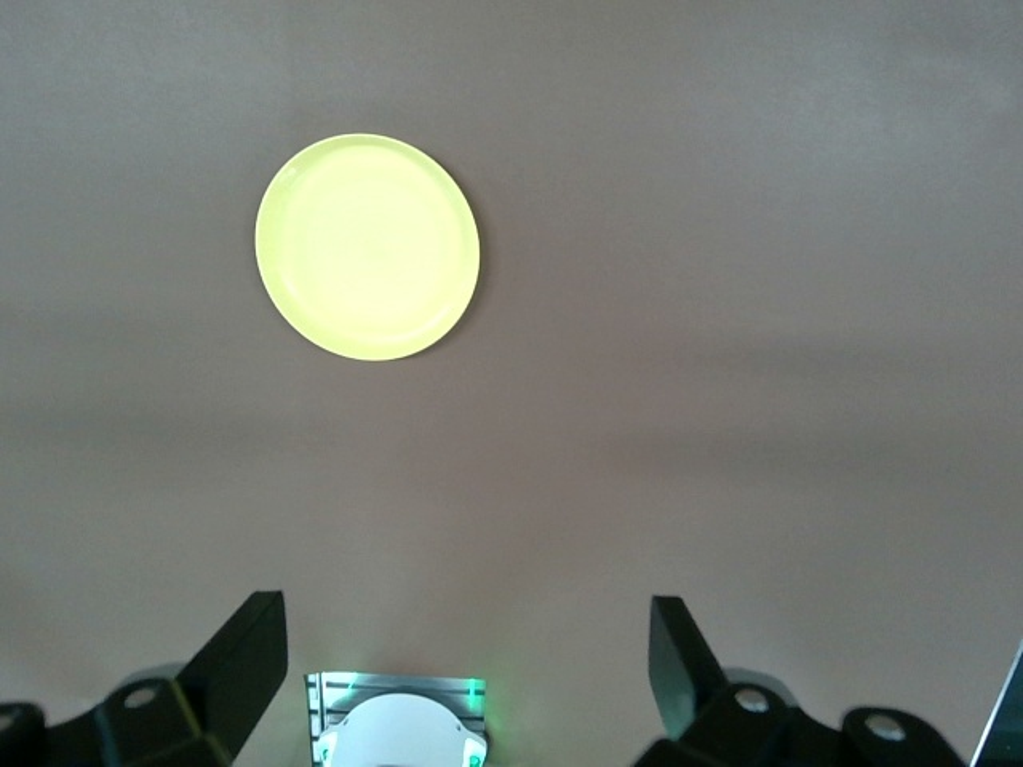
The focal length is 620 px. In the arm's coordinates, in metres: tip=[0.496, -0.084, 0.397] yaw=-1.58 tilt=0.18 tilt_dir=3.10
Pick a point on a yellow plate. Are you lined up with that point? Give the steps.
Yellow plate: pixel (368, 238)
Going straight down, the gripper lands at: (500, 320)
Offset right in the image ~ -0.111 m
Offset up in the image ~ 0.073 m
Image right, in the arm's axes = (cos(yaw), sin(yaw)) = (cos(-1.58), sin(-1.58)) = (-0.009, -1.000)
Image up, in the arm's axes = (-sin(yaw), cos(yaw)) = (1.000, -0.009)
Move = offset right * image right + offset up * image up = -0.111 * (-0.009, -1.000) + 0.073 * (1.000, -0.009) = (0.074, 0.110) m
New position = tip + move = (0.496, -0.084) + (0.074, 0.110) = (0.570, 0.026) m
Distance to move = sqrt(0.074**2 + 0.110**2) = 0.133 m
Lined up (within 0.02 m)? 0.133 >= 0.02, so no
